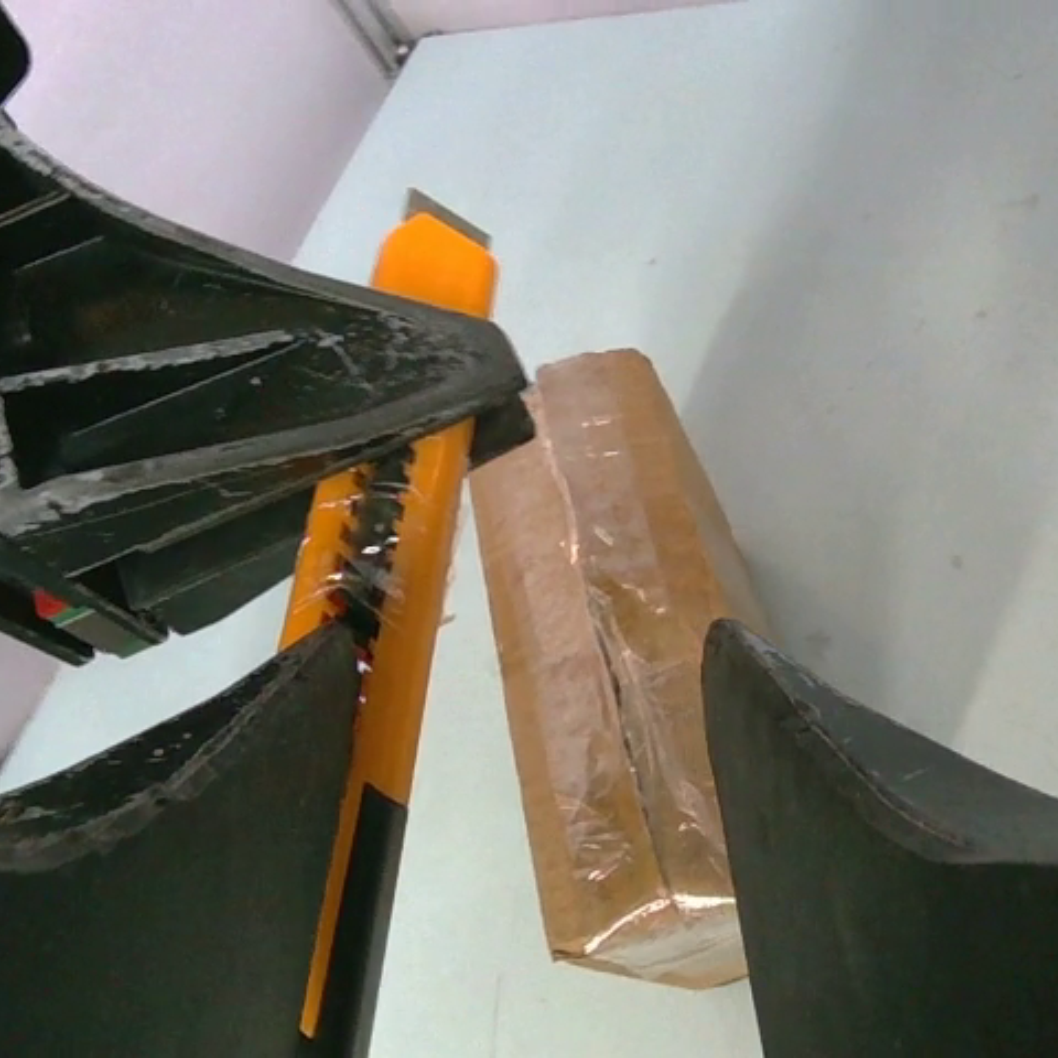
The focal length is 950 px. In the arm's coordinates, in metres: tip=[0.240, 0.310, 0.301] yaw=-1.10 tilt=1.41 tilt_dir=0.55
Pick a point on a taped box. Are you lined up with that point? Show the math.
Taped box: pixel (613, 567)
Where the gripper would land if it went straight down: (869, 895)
Offset right in the image ≈ -0.032 m
Offset up in the image ≈ 0.074 m
Image right, in the arm's axes = (cos(yaw), sin(yaw)) = (cos(-1.10), sin(-1.10)) = (0.454, -0.891)
Image up, in the arm's axes = (-sin(yaw), cos(yaw)) = (0.891, 0.454)
Move = offset right × image right + offset up × image up = -0.032 × (0.454, -0.891) + 0.074 × (0.891, 0.454) = (0.051, 0.062) m
New position = tip + move = (0.240, 0.310) + (0.051, 0.062) = (0.291, 0.372) m
Distance to move = √(0.051² + 0.062²) = 0.080 m
Lined up (within 0.02 m)? 0.080 ≥ 0.02, so no
